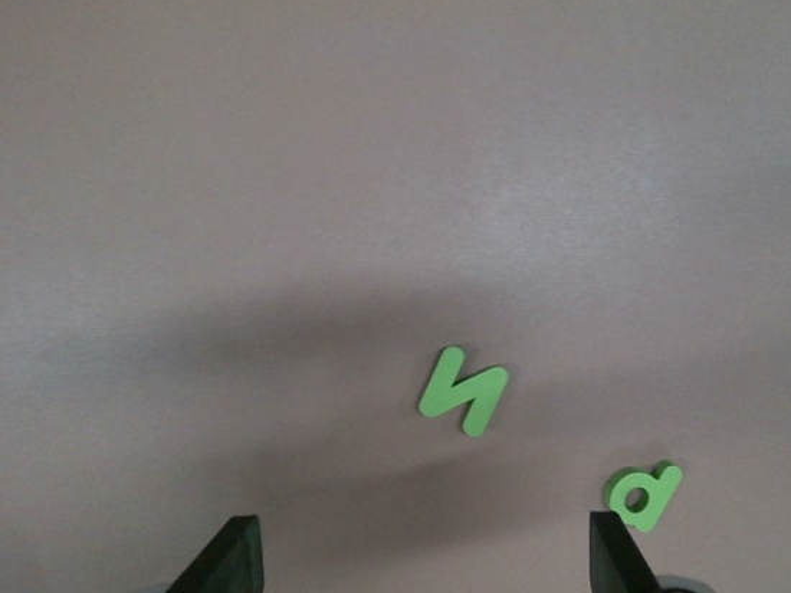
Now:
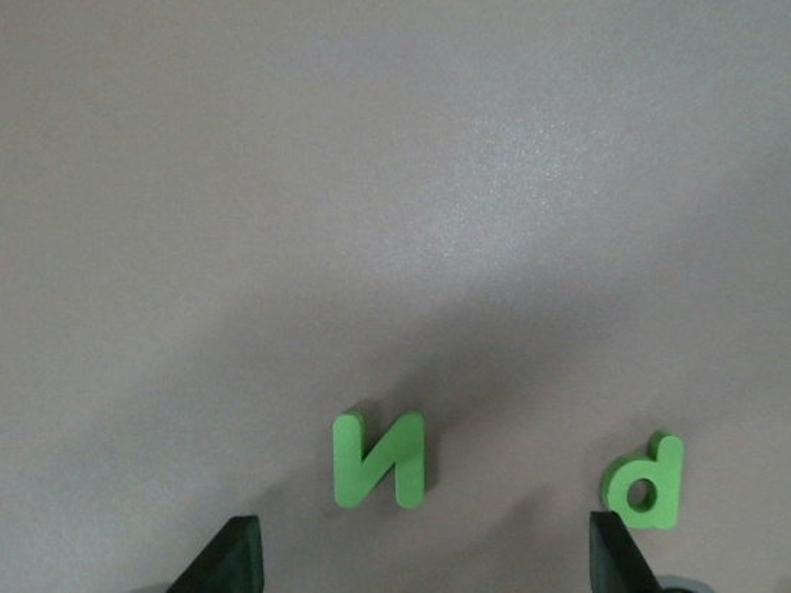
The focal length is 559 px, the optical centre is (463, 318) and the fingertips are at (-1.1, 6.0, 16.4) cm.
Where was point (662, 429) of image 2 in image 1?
[668, 459]
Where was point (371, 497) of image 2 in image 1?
[445, 415]
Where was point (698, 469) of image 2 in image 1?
[689, 494]
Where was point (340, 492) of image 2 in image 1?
[424, 402]
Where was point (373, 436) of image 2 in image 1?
[467, 373]
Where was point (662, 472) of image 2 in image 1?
[657, 488]
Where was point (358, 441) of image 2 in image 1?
[456, 370]
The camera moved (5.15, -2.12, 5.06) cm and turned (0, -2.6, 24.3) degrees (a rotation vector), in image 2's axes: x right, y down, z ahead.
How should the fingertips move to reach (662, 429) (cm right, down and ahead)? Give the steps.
Same point in image 1: (668, 459)
Lens distortion: small
With the camera's turn undone = (668, 459) rotated by (0, 2.6, -24.3) degrees = (738, 358)
Disparity in x = 738 - 662 = 76 px
Pixels from centre = 738 - 463 = 275 px
Depth = (focal length · move right - pixels from centre · move ahead) / disparity = (559 · 5.15 - 275 · 5.06) / 76 = (2878.85 - 1391.5) / 76 = 1487.35 / 76 = 19.6 cm
Right of the camera = (x - centre x) · depth / focal length = (662 - 463) · 19.6 / 559 = 7.0 cm
Down from the camera = (y - centre y) · depth / focal length = (429 - 318) · 19.6 / 559 = 3.9 cm
Offset = (right, down, depth) - fingertips = (7.0, 3.9, 19.6) - (-1.1, 6.0, 16.4) = (8.1, -2.1, 3.2) cm
Would the fingertips close on that exact spot? no
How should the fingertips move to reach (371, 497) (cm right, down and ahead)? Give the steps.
Same point in image 1: (445, 415)
Lens distortion: small
With the camera's turn undone = (445, 415) rotated by (0, 2.6, -24.3) degrees = (511, 409)
Disparity in x = 511 - 371 = 140 px
Pixels from centre = 511 - 463 = 48 px
Depth = (focal length · move right - pixels from centre · move ahead) / disparity = (559 · 5.15 - 48 · 5.06) / 140 = (2878.85 - 242.88) / 140 = 2635.97 / 140 = 18.8 cm
Right of the camera = (x - centre x) · depth / focal length = (371 - 463) · 18.8 / 559 = -3.1 cm
Down from the camera = (y - centre y) · depth / focal length = (497 - 318) · 18.8 / 559 = 6.0 cm
Offset = (right, down, depth) - fingertips = (-3.1, 6.0, 18.8) - (-1.1, 6.0, 16.4) = (-2.0, 0.0, 2.4) cm
Would the fingertips close on that exact spot? no
